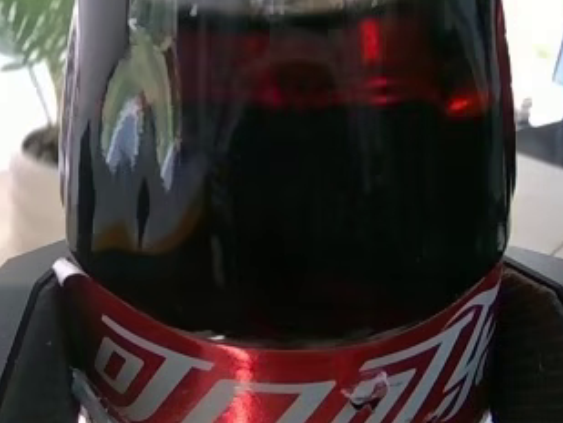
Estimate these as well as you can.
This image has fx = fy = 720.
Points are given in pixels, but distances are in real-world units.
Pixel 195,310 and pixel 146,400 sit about 0.5 inches from each other.
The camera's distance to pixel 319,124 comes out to 2.6 inches.
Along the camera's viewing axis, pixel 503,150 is 3.0 inches out.
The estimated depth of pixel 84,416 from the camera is 3.4 inches.
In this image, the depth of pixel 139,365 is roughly 2.9 inches.
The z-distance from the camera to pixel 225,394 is 2.8 inches.
